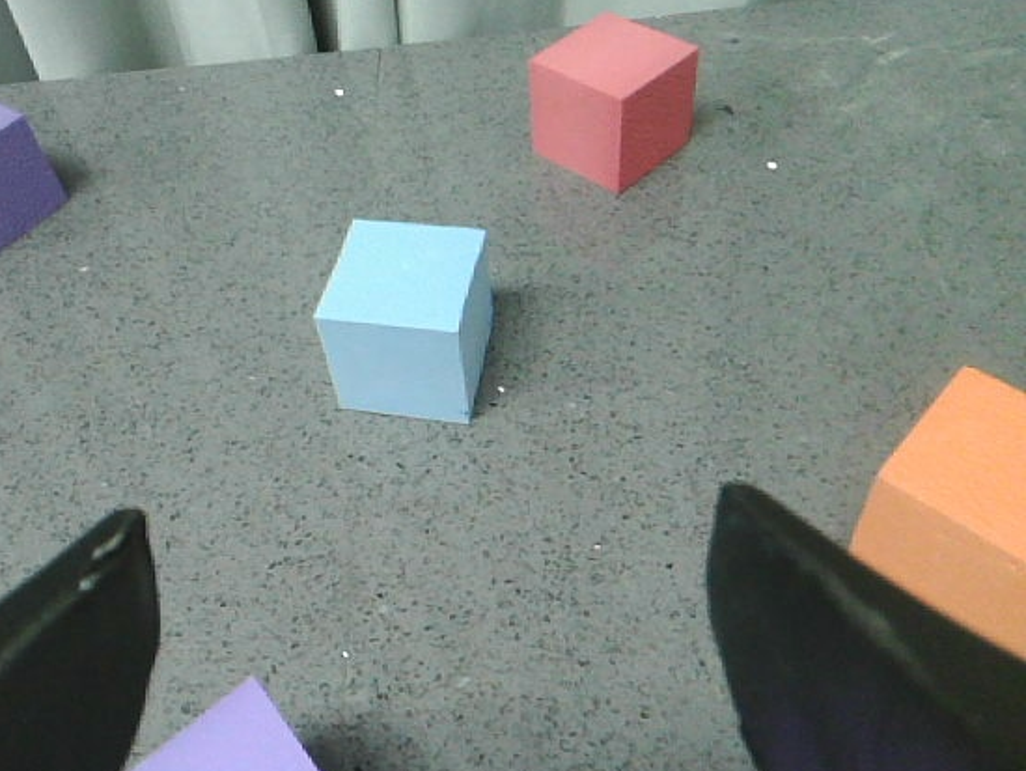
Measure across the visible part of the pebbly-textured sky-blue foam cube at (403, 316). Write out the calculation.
Real span: about 8.2 cm
Opposite edges: (395, 412), (411, 223)
Span in pixels = sqrt((411 - 395)^2 + (412 - 223)^2) = 190 px
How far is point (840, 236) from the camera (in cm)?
44.8
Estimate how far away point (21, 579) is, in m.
0.367
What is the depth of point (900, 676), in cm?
7.3
